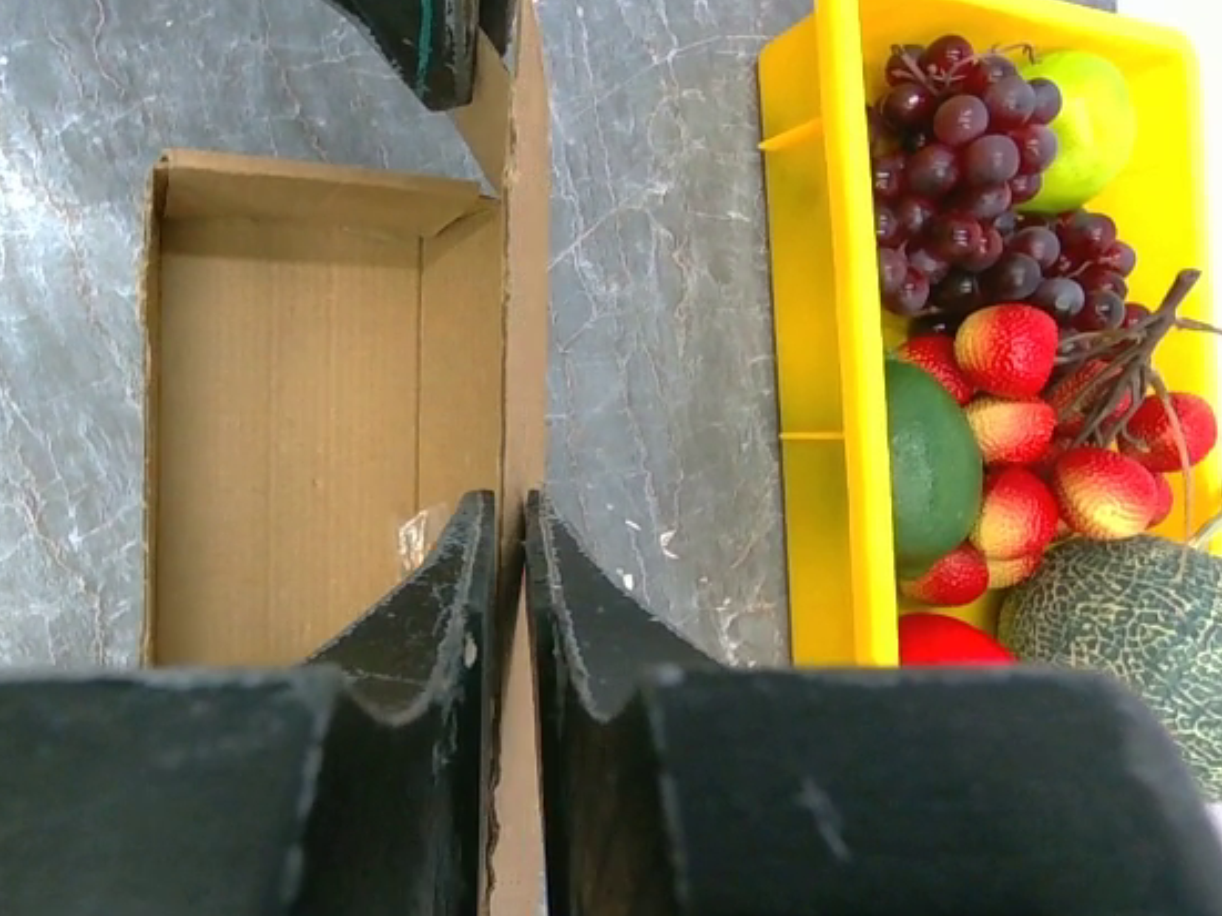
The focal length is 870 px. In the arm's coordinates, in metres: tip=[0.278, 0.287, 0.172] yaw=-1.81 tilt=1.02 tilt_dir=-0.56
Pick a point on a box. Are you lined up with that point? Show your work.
Box: pixel (819, 69)
Going straight down, the gripper lands at: (295, 488)
Offset right in the image ≈ 0.184 m
Offset up in the image ≈ 0.157 m
Image right, in the arm's axes = (cos(yaw), sin(yaw)) = (cos(-1.81), sin(-1.81)) = (-0.237, -0.972)
Image up, in the arm's axes = (-sin(yaw), cos(yaw)) = (0.972, -0.237)
Move = offset right × image right + offset up × image up = 0.184 × (-0.237, -0.972) + 0.157 × (0.972, -0.237) = (0.109, -0.216) m
Goal = tip + move = (0.278, 0.287) + (0.109, -0.216) = (0.387, 0.071) m
Distance to move = √(0.109² + (-0.216)²) = 0.242 m
Lined up (within 0.02 m)? 0.242 ≥ 0.02, so no
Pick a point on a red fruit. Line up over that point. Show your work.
Red fruit: pixel (1005, 342)
Going straight down, the gripper lands at: (295, 488)
Offset right in the image ≈ 0.267 m
Offset up in the image ≈ 0.055 m
Image right, in the arm's axes = (cos(yaw), sin(yaw)) = (cos(-1.81), sin(-1.81)) = (-0.237, -0.972)
Image up, in the arm's axes = (-sin(yaw), cos(yaw)) = (0.972, -0.237)
Move = offset right × image right + offset up × image up = 0.267 × (-0.237, -0.972) + 0.055 × (0.972, -0.237) = (-0.010, -0.273) m
Goal = tip + move = (0.278, 0.287) + (-0.010, -0.273) = (0.268, 0.014) m
Distance to move = √((-0.010)² + (-0.273)²) = 0.273 m
Already lined up (within 0.02 m)? 0.273 ≥ 0.02, so no
